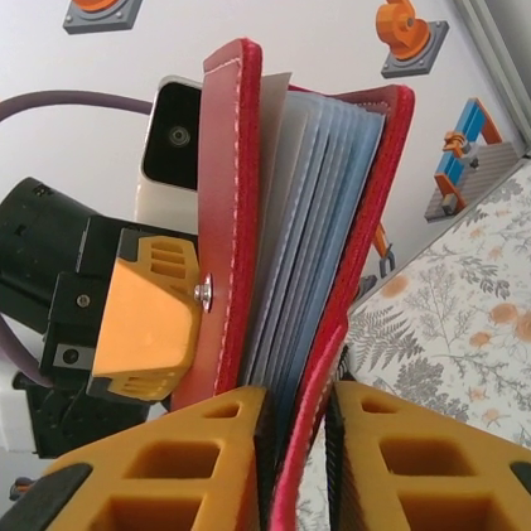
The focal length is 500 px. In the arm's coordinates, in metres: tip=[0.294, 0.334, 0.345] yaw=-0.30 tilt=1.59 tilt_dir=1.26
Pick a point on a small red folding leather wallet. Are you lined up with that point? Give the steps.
Small red folding leather wallet: pixel (232, 83)
Going straight down, the gripper lands at: (299, 408)
Error right in the picture ≈ 0.022 m (measured in the arm's xy plane; from this camera angle, the point appears left of the landing spot)
Error up in the picture ≈ 0.013 m
Picture right, in the arm's axes = (cos(yaw), sin(yaw)) = (cos(-0.30), sin(-0.30)) = (0.955, -0.296)
Picture up, in the arm's axes = (-sin(yaw), cos(yaw)) = (0.296, 0.955)
Move = error right × picture right + error up × picture up = 0.022 × (0.955, -0.296) + 0.013 × (0.296, 0.955) = (0.025, 0.006) m
Target = tip + move = (0.294, 0.334) + (0.025, 0.006) = (0.319, 0.340) m
Distance to move = √(0.025² + 0.006²) = 0.026 m
Lined up (within 0.02 m)? 0.026 ≥ 0.02, so no
